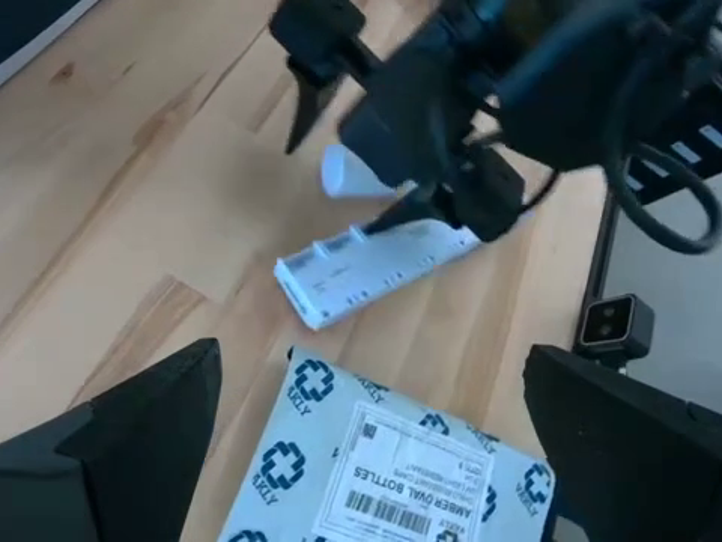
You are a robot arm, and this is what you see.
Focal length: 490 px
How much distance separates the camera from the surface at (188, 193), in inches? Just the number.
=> 13.2
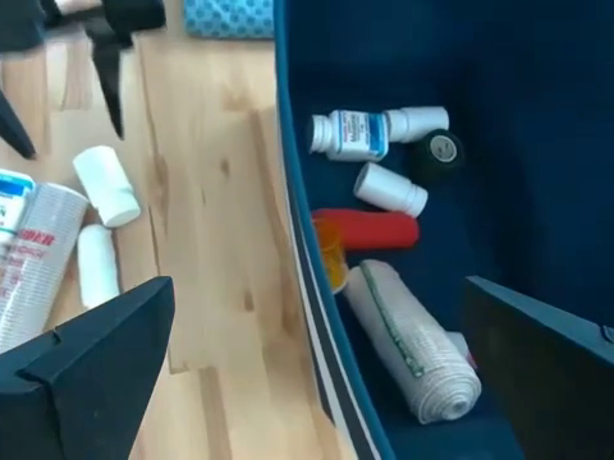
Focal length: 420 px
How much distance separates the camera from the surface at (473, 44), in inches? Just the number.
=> 17.3
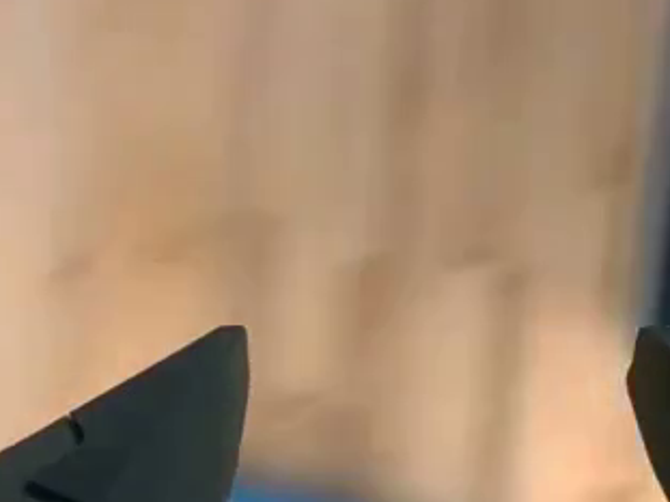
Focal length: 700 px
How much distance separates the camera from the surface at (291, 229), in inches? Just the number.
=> 13.7
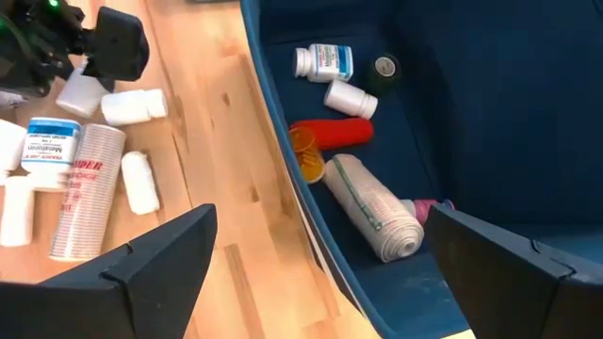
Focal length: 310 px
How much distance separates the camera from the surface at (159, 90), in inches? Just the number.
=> 15.9
